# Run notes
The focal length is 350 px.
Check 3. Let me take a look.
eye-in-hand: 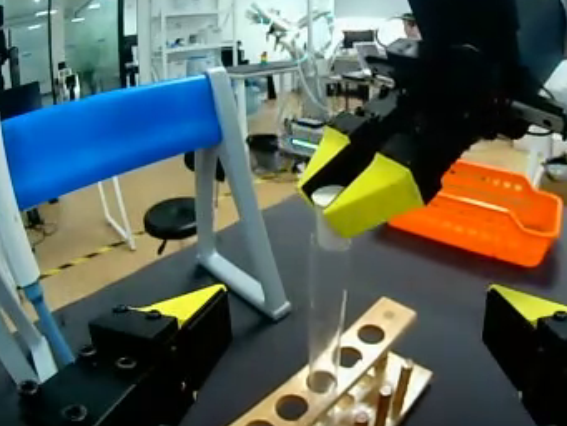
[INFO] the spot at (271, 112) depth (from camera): 4.706 m.
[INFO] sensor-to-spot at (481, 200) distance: 0.555 m.
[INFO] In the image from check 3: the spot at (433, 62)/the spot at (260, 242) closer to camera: The spot at (433, 62).
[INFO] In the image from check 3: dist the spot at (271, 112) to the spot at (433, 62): 4.726 m.
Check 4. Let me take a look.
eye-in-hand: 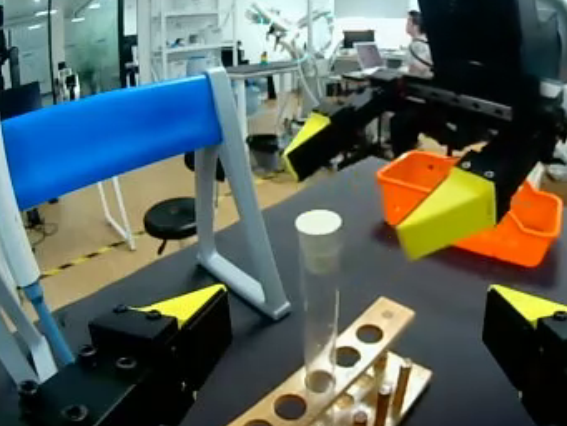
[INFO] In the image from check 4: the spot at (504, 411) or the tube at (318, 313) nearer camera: The tube at (318, 313).
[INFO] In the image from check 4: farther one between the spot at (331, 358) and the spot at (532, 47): The spot at (331, 358).
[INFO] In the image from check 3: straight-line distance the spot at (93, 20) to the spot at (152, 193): 4.024 m.
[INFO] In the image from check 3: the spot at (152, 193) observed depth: 2.586 m.
